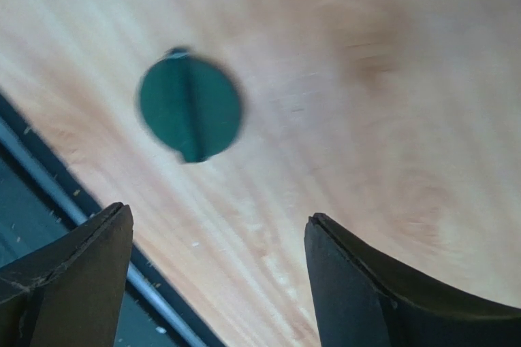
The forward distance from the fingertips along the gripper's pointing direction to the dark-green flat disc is 2.9 inches.
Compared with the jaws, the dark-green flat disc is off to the left.
